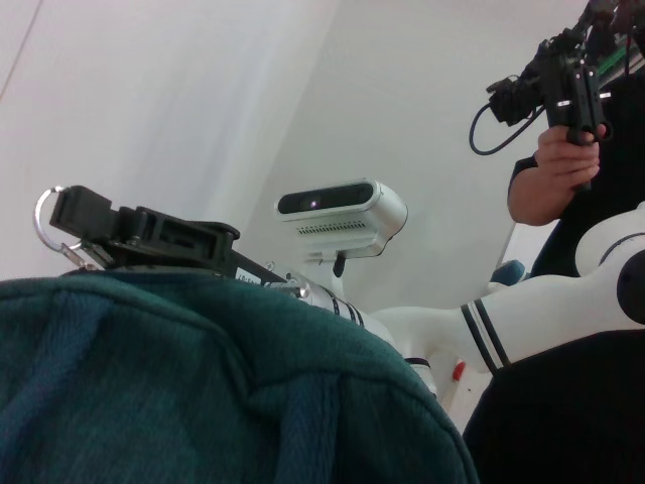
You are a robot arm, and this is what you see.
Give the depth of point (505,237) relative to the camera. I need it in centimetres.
151.5 centimetres
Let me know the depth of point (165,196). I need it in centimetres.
99.9 centimetres
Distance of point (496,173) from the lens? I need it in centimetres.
149.7 centimetres
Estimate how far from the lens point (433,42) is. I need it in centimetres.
144.7 centimetres
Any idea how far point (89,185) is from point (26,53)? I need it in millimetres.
222 millimetres
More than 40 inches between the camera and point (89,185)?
No
